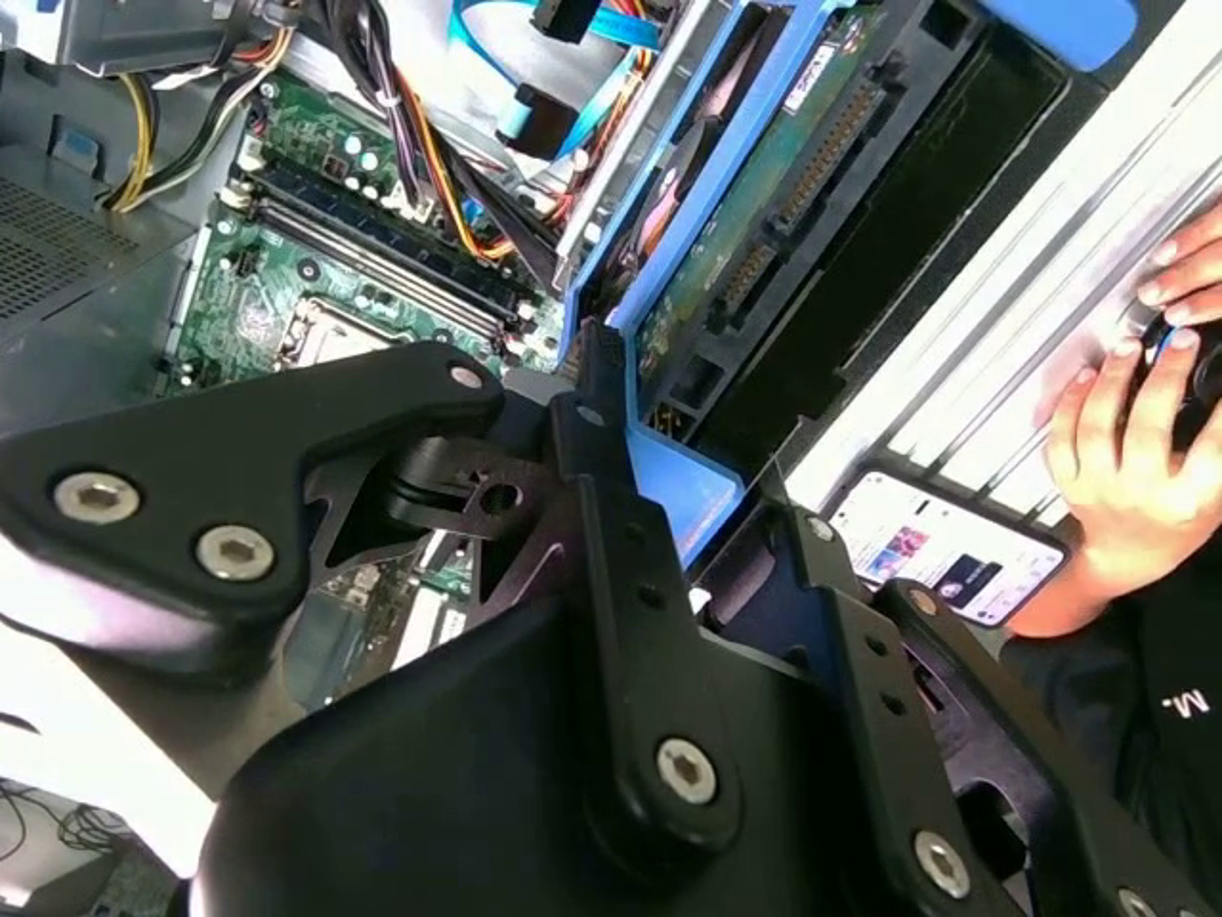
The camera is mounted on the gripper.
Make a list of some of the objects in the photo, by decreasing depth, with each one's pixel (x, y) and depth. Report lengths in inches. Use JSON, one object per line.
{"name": "smartphone", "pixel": [982, 568], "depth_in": 19.3}
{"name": "green motherboard", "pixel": [262, 295], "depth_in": 15.5}
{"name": "multicolored wire bundle", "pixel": [140, 186], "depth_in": 13.8}
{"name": "multicolored wire bundle", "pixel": [359, 29], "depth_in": 10.8}
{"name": "blue ribbon cable", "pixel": [629, 31], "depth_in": 9.7}
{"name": "blue drive bracket", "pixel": [697, 493], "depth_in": 5.4}
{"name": "green motherboard", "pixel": [835, 60], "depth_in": 4.8}

